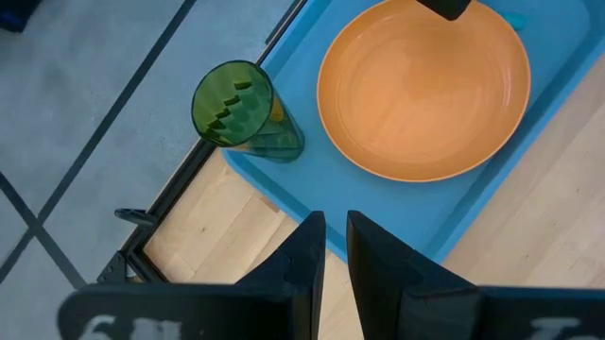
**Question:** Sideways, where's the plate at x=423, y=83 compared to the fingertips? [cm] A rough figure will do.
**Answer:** 14 centimeters to the right, approximately.

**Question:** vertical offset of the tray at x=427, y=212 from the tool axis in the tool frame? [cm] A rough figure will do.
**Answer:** It's 12 centimeters down in the gripper's frame.

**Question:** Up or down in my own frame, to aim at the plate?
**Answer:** Shift up, then it points at the plate.

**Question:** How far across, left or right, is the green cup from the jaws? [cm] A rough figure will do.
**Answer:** Something like 8 centimeters to the left.

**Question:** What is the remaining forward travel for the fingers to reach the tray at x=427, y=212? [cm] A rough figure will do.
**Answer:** It's 24 centimeters.

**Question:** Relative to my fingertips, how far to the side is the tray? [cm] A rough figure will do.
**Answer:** Just about 14 centimeters to the right.

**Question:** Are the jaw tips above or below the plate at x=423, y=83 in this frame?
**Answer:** The jaw tips appear below the plate at x=423, y=83 in the frame.

